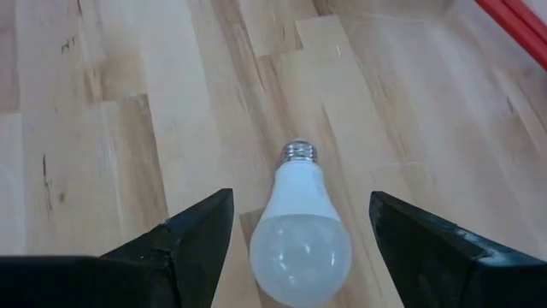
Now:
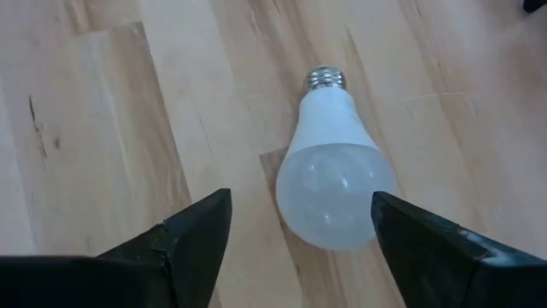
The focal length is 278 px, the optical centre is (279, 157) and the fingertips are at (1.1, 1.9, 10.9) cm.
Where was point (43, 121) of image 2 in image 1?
[52, 176]
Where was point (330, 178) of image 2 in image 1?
[295, 242]
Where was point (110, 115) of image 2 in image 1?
[111, 173]
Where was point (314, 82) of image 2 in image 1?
[289, 154]
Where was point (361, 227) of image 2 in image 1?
[322, 287]
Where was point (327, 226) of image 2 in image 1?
[293, 286]
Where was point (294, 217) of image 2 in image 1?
[265, 277]
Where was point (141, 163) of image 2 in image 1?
[134, 217]
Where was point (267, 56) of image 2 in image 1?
[251, 125]
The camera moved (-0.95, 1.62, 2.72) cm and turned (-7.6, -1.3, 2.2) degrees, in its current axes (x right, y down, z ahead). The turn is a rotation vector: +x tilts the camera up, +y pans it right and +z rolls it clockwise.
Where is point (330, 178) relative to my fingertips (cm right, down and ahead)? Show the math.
In image 1: (295, 242)
Lens distortion: small
Without the rotation = (295, 242) rotated by (7.6, 1.3, -2.2) degrees = (303, 202)
Disparity in x = 303 - 330 = -27 px
Pixels from centre = 303 - 279 = 24 px
Depth = (focal length × move right - pixels from centre × move ahead) / disparity = (278 × (-0.95) - 24 × 2.72) / (-27) = (-264.1 - 65.28) / (-27) = -329.38 / (-27) = 12.2 cm
Right of the camera = (x - centre x) × depth / focal length = (330 - 279) × 12.2 / 278 = 2.2 cm
Down from the camera = (y - centre y) × depth / focal length = (178 - 157) × 12.2 / 278 = 0.9 cm
From the fingertips = (right, down, depth) - fingertips = (2.2, 0.9, 12.2) - (1.1, 1.9, 10.9) = (1.1, -1.0, 1.3) cm
If I closed now, would that point be between the fingertips? no
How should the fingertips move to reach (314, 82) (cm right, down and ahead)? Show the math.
In image 1: (289, 154)
Lens distortion: small
Without the rotation = (289, 154) rotated by (7.6, 1.3, -2.2) degrees = (295, 116)
Disparity in y = 116 - 82 = 34 px
Pixels from centre = 116 - 157 = -41 px
Depth = (focal length × move down - pixels from centre × move ahead) / disparity = (278 × 1.62 - (-41) × 2.72) / 34 = (450.36 - (-111.52)) / 34 = 561.88 / 34 = 16.5 cm
Right of the camera = (x - centre x) × depth / focal length = (314 - 279) × 16.5 / 278 = 2.1 cm
Down from the camera = (y - centre y) × depth / focal length = (82 - 157) × 16.5 / 278 = -4.5 cm
From the fingertips = (right, down, depth) - fingertips = (2.1, -4.5, 16.5) - (1.1, 1.9, 10.9) = (1.0, -6.4, 5.6) cm
If I closed now, would that point be between the fingertips? no
